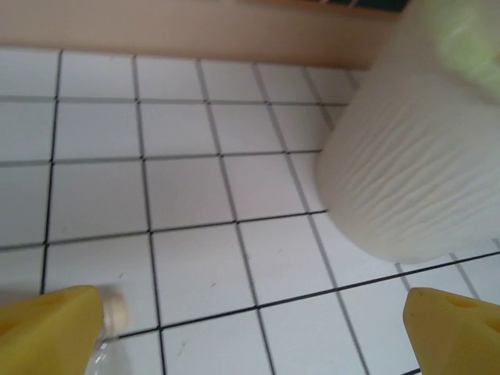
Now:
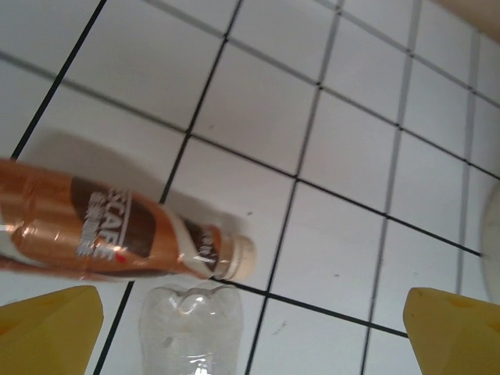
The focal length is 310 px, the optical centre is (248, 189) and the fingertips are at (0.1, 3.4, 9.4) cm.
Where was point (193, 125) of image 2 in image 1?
[48, 236]
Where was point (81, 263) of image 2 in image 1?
out of view
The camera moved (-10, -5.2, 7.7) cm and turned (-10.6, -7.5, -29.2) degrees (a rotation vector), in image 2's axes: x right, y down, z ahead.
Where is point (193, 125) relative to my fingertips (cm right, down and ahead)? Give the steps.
Same point in image 1: (48, 236)
Lens distortion: small
With the camera's turn undone = (48, 236) rotated by (10.6, 7.5, 29.2) degrees = (113, 91)
Disparity in x = 113 - 193 = -80 px
Pixels from centre = 113 - 248 = -135 px
Depth = (focal length * move right - pixels from centre * move ahead) / disparity = (310 * (-10) - (-135) * 7.7) / (-80) = (-3100 - (-1039.5)) / (-80) = -2060.5 / (-80) = 25.8 cm
Right of the camera = (x - centre x) * depth / focal length = (193 - 248) * 25.8 / 310 = -4.6 cm
Down from the camera = (y - centre y) * depth / focal length = (125 - 189) * 25.8 / 310 = -5.3 cm
Offset = (right, down, depth) - fingertips = (-4.6, -5.3, 25.8) - (0.1, 3.4, 9.4) = (-4.7, -8.7, 16.4) cm
Between the fingers? no
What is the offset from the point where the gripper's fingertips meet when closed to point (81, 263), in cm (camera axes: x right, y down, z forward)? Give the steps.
Same point in image 1: out of view, so can't triangulate
Estimated depth: about 15.9 cm
Right of the camera: about -8.7 cm
Down from the camera: about 3.9 cm
Offset = (right, down, depth) - fingertips = (-8.7, 3.9, 15.9) - (0.1, 3.4, 9.4) = (-8.8, 0.5, 6.5) cm
Between the fingers? no
